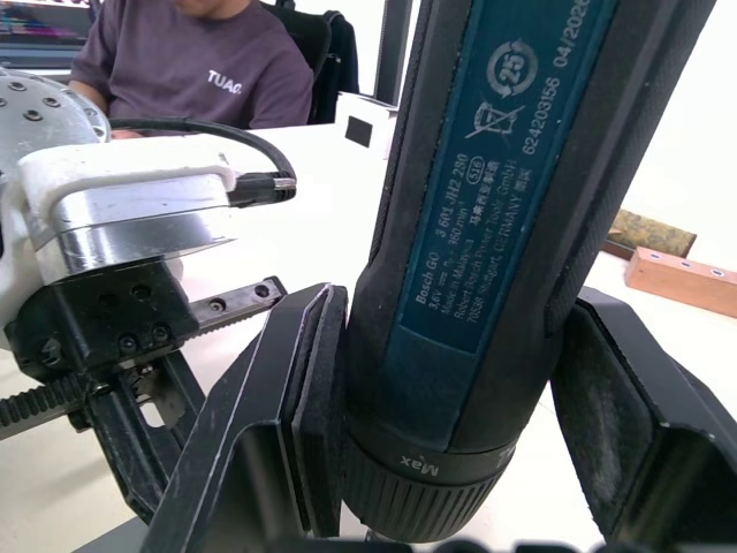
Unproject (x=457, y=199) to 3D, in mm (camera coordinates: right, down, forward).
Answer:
(12, -10, 62)

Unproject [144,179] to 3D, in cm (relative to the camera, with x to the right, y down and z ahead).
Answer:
(-5.3, -2.2, 10.5)

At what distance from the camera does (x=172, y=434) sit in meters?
0.125

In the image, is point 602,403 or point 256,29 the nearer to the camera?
point 602,403

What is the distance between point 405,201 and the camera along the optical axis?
0.066 m

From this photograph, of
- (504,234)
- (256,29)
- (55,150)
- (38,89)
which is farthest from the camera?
(256,29)

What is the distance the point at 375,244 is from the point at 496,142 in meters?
0.026

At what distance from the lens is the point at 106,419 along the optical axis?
0.118 meters

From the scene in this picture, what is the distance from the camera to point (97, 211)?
98 mm

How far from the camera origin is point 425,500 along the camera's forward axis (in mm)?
86

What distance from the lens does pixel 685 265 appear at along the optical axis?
1.502 ft

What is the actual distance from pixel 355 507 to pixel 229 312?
8.1 cm

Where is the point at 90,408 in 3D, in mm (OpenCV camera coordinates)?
(-75, 37, 119)

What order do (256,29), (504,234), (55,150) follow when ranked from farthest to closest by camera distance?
(256,29)
(55,150)
(504,234)

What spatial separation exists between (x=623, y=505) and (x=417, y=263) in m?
0.045

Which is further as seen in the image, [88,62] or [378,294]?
[88,62]

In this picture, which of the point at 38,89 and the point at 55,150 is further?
the point at 38,89

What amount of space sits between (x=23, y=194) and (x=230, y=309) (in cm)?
7.2

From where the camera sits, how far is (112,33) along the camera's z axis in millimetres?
886

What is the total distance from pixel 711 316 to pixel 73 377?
0.523 m

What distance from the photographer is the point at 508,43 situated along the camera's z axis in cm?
5.7

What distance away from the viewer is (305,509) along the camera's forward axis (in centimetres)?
6.5

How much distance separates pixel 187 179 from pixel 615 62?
0.312ft
